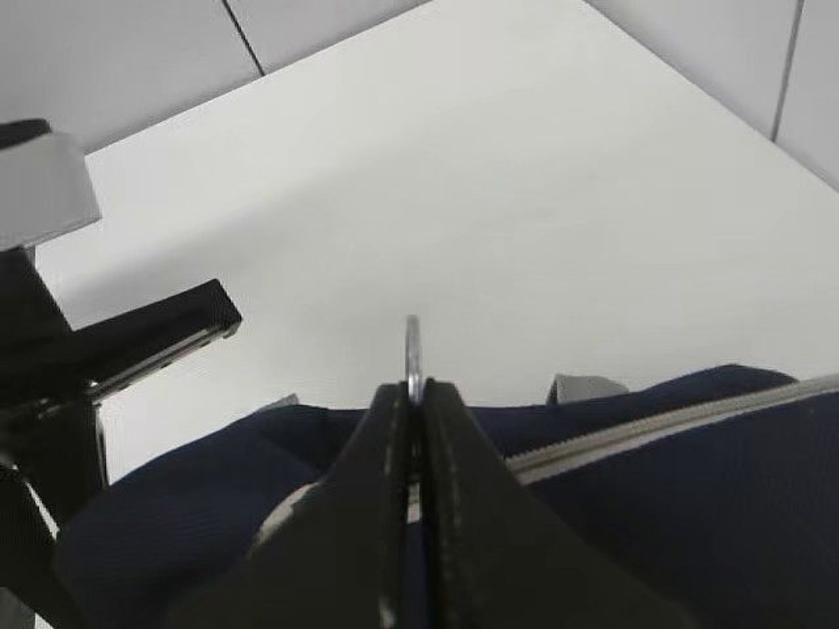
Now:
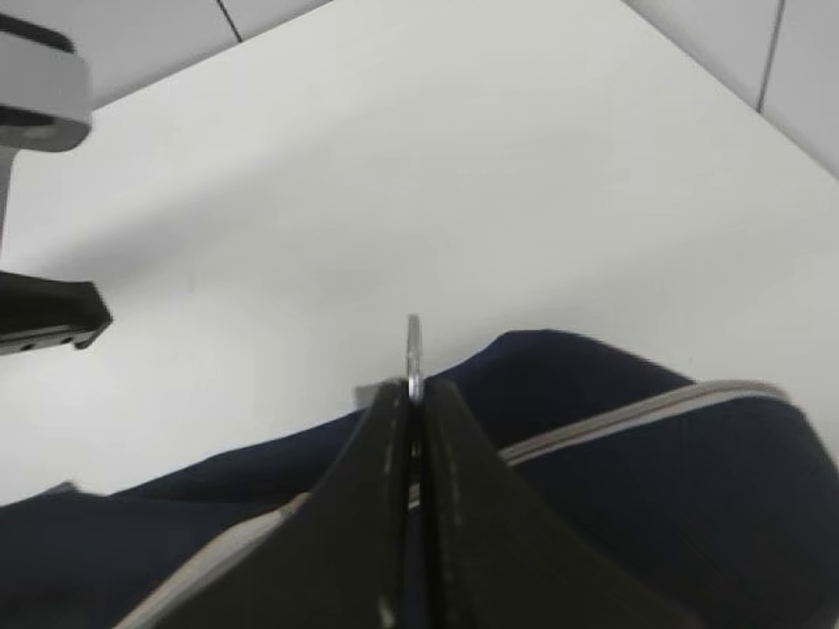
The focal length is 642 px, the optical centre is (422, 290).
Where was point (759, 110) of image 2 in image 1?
[775, 141]
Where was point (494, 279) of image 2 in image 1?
[522, 301]
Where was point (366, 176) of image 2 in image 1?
[390, 202]
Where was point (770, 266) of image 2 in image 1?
[792, 289]
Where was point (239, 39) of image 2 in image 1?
[261, 72]
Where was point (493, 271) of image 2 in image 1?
[520, 294]
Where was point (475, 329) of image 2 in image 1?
[504, 349]
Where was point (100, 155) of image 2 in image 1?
[125, 181]
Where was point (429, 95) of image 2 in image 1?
[450, 124]
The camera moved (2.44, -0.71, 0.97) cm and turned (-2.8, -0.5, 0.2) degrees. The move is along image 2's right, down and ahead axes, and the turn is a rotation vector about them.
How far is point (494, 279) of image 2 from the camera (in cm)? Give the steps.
Same point in image 1: (522, 301)
Lens distortion: small
Without the rotation = (522, 301) rotated by (2.8, 0.5, -0.2) degrees = (528, 269)
Parallax in x = 528 − 494 = 34 px
Pixels from centre = 528 − 422 = 106 px
Depth = (focal length × move right − pixels from centre × move ahead) ÷ parallax = (642 × 2.44 − 106 × 0.97) ÷ 34 = (1566.48 − 102.82) ÷ 34 = 1463.66 ÷ 34 = 43.0 cm
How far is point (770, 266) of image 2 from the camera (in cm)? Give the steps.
Same point in image 1: (792, 289)
Lens distortion: small
Without the rotation = (792, 289) rotated by (2.8, 0.5, -0.2) degrees = (800, 256)
Parallax in x = 800 − 770 = 30 px
Pixels from centre = 800 − 422 = 378 px
Depth = (focal length × move right − pixels from centre × move ahead) ÷ parallax = (642 × 2.44 − 378 × 0.97) ÷ 30 = (1566.48 − 366.66) ÷ 30 = 1199.82 ÷ 30 = 40.0 cm
